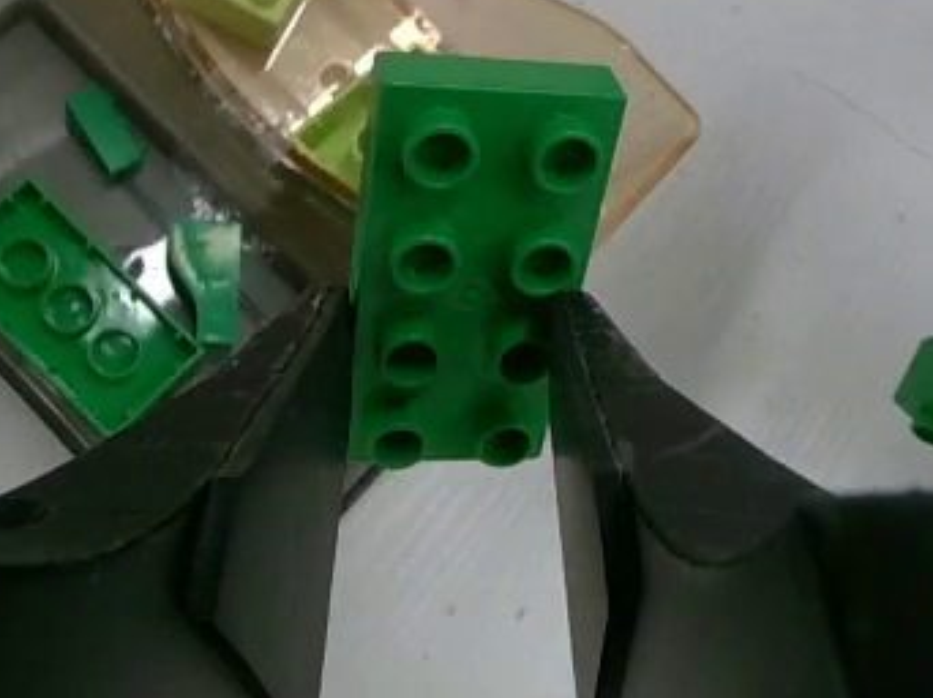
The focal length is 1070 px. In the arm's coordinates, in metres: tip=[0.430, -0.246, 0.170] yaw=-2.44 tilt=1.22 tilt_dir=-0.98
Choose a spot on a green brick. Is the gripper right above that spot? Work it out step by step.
Green brick: at (489, 159)
Where the gripper would land: (446, 311)
Error right in the image ≈ 0.000 m
Error up in the image ≈ 0.014 m
Image right, in the arm's axes = (cos(yaw), sin(yaw)) = (cos(-2.44), sin(-2.44)) = (-0.764, -0.645)
Image up, in the arm's axes = (-sin(yaw), cos(yaw)) = (0.645, -0.764)
Move = error right * image right + error up * image up = 0.000 * (-0.764, -0.645) + 0.014 * (0.645, -0.764) = (0.009, -0.011) m
Target = tip + move = (0.430, -0.246) + (0.009, -0.011) = (0.439, -0.257) m
Distance to move = sqrt(0.009^2 + (-0.011)^2) = 0.014 m
Lined up (within 0.02 m)? 0.014 < 0.02, so yes
